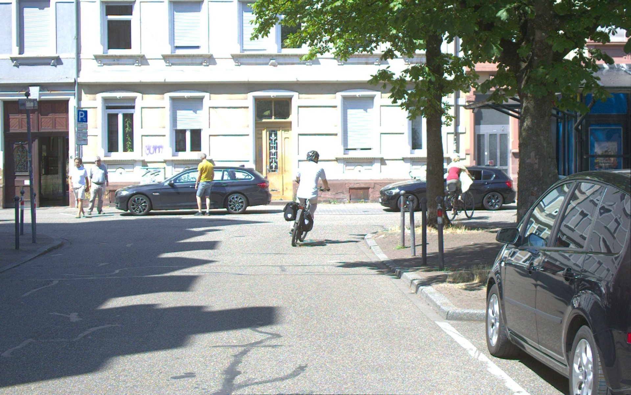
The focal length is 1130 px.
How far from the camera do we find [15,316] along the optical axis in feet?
40.3

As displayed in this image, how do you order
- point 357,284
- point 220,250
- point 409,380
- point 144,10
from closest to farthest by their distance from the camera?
1. point 409,380
2. point 357,284
3. point 220,250
4. point 144,10

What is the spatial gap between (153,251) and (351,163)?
1967cm

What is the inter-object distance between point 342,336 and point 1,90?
102ft

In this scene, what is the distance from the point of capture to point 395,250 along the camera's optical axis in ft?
66.1

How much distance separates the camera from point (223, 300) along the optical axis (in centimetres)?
1326

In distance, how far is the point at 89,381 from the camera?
832cm

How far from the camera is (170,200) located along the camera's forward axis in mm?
34590

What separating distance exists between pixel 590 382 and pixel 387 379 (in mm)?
1997

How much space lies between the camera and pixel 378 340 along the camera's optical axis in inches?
412

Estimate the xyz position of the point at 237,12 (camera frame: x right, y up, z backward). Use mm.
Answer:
(-2651, 6299, -39422)

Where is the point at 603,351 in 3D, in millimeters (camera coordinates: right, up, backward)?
(1650, -890, -6413)

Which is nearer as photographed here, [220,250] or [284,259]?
[284,259]

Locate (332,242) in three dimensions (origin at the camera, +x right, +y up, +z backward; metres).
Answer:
(0.38, -0.97, -22.45)

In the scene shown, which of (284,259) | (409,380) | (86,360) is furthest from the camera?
(284,259)

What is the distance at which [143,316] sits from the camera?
12.0 metres

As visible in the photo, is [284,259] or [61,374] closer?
[61,374]

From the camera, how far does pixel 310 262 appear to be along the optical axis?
1814cm

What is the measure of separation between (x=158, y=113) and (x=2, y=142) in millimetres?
5508

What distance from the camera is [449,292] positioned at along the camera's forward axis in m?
13.3

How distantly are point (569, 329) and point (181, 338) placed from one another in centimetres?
426

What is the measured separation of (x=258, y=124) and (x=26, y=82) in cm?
818

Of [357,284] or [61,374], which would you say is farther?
[357,284]
